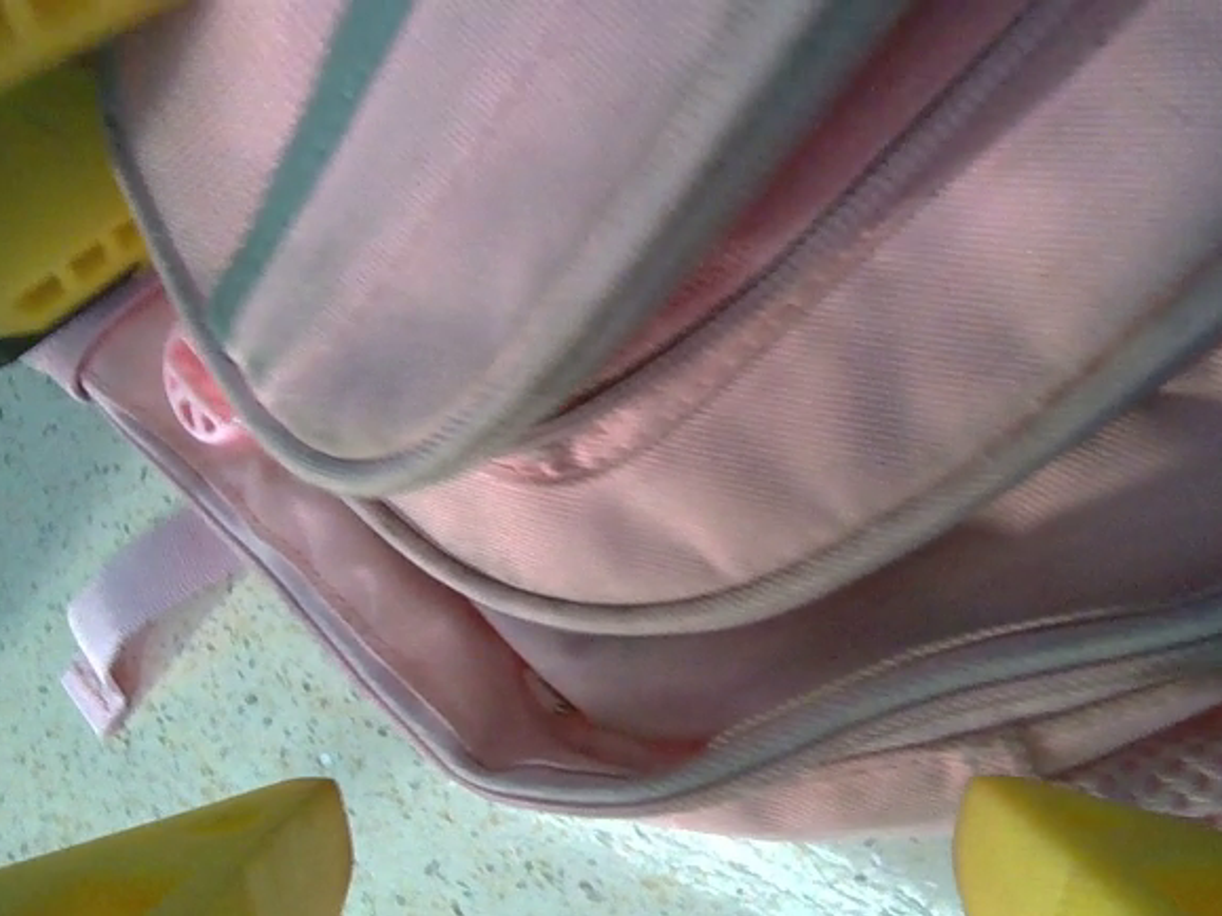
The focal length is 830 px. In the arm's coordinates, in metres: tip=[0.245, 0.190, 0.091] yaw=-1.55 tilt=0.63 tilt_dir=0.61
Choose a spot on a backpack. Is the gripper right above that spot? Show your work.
Backpack: at (727, 459)
Going straight down, the gripper lands at: (694, 786)
Error right in the image ≈ 0.008 m
Error up in the image ≈ 0.041 m
Image right, in the arm's axes = (cos(yaw), sin(yaw)) = (cos(-1.55), sin(-1.55)) = (0.021, -1.000)
Image up, in the arm's axes = (-sin(yaw), cos(yaw)) = (1.000, 0.021)
Move = error right · image right + error up · image up = 0.008 · (0.021, -1.000) + 0.041 · (1.000, 0.021) = (0.041, -0.007) m
New position = tip + move = (0.245, 0.190) + (0.041, -0.007) = (0.286, 0.183) m
Length of the move = √(0.041² + (-0.007)²) = 0.042 m
Lined up (within 0.02 m)? 0.042 ≥ 0.02, so no
